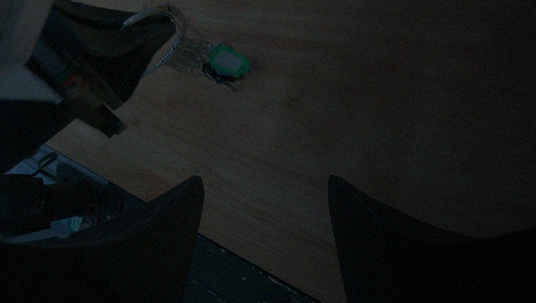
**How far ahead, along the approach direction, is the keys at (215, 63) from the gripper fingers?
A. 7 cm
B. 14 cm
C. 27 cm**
B

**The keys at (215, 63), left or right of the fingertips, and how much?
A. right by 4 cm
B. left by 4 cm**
B

